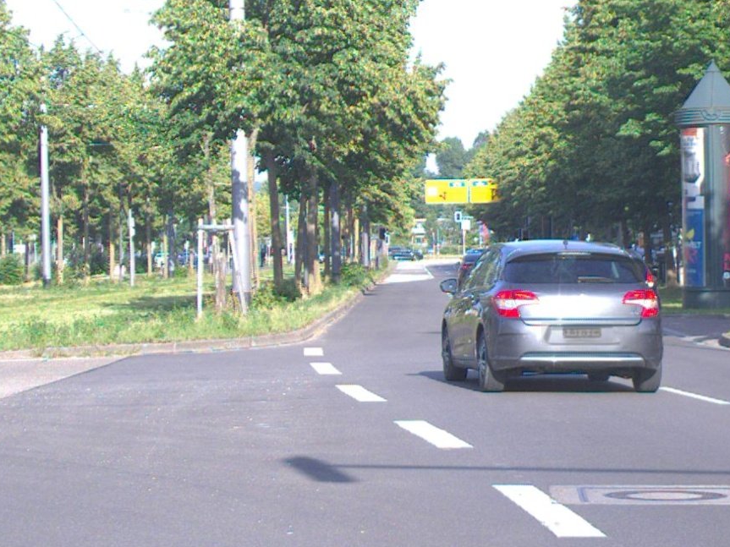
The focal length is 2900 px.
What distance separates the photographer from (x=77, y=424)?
2309cm

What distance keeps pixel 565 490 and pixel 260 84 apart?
31188 millimetres

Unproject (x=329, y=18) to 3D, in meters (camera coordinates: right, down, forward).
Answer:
(-0.70, -5.00, 57.10)

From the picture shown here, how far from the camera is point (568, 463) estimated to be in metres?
19.3

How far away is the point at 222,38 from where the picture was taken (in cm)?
4783

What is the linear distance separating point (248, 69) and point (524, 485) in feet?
100

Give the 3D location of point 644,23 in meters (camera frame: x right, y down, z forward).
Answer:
(7.53, -6.72, 78.18)

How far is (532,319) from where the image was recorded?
26765 mm

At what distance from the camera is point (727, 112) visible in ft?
205

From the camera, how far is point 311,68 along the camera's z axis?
188ft

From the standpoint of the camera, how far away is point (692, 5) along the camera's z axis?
65875mm

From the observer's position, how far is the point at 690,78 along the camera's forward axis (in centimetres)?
6900

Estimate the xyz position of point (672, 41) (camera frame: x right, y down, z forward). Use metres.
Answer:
(7.02, -5.24, 65.97)

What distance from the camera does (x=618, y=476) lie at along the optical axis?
18400 mm
